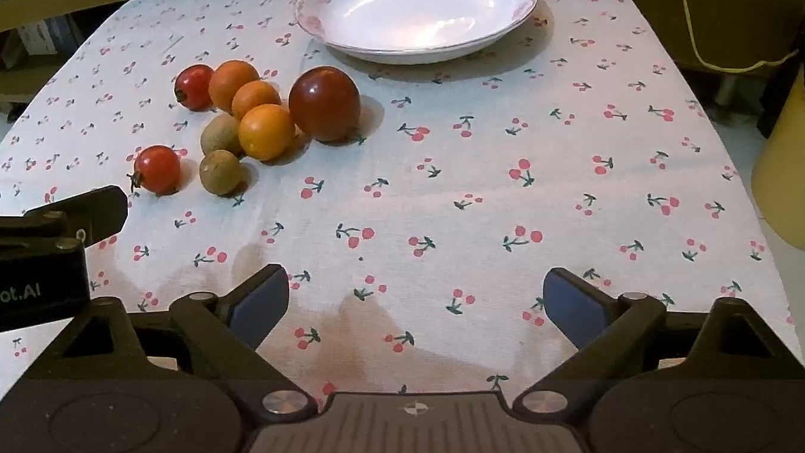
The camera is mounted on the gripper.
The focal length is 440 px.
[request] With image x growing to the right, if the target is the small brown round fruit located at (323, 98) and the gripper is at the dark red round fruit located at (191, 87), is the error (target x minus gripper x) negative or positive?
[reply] Positive.
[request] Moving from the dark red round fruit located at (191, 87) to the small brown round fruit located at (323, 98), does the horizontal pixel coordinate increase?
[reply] Yes.
